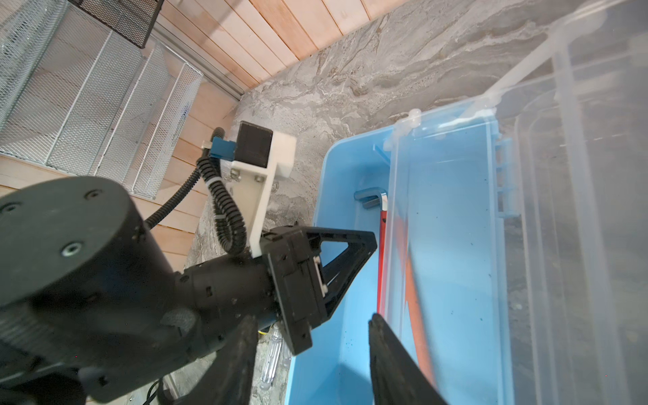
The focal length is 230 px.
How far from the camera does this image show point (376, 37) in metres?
0.375

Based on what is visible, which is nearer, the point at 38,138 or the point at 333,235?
the point at 333,235

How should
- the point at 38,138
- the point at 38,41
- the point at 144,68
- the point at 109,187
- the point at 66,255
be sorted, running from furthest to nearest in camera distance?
the point at 144,68 → the point at 38,138 → the point at 38,41 → the point at 109,187 → the point at 66,255

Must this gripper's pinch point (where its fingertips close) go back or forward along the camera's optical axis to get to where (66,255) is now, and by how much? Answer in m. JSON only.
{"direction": "back", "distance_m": 0.018}

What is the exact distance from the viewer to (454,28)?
11.08 inches

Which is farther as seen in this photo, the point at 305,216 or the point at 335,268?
the point at 305,216

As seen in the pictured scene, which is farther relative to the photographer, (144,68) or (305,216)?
(144,68)

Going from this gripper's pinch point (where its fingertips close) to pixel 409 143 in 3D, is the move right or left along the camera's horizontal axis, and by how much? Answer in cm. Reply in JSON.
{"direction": "right", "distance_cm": 8.2}

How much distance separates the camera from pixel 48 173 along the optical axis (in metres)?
0.502

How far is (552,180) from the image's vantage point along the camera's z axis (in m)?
0.181

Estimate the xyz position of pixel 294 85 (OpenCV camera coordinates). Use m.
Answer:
(-0.031, -0.240, 0.513)

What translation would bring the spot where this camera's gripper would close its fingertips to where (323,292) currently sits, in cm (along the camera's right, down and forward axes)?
(1.1, 0.9, 5.8)

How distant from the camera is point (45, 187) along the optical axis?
0.094 meters

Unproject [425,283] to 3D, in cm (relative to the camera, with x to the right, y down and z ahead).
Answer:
(11.2, 7.6, 21.6)

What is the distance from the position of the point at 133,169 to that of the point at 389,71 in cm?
61.1

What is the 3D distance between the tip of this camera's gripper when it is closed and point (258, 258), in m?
0.072

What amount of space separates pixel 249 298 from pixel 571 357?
21.4cm

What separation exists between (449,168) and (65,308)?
285 mm

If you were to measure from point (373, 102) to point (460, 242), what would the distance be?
21.7 cm

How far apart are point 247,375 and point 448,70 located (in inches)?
13.23

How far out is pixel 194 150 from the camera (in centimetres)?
69.8

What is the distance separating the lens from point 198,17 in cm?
54.7

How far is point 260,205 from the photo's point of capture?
16.1 cm

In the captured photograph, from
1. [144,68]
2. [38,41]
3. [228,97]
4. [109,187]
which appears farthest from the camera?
[228,97]

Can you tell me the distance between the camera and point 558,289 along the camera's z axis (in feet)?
0.530

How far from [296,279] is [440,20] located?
36.1 centimetres

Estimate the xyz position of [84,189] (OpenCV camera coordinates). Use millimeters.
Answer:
(-94, -4, 96)
